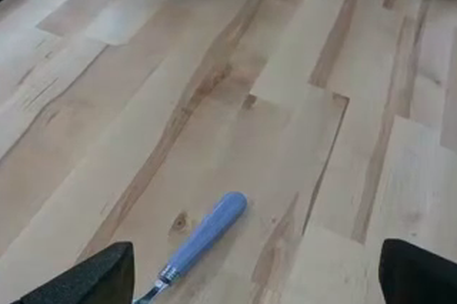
- the blue patterned handle separation from fingertips (inches): 8.7
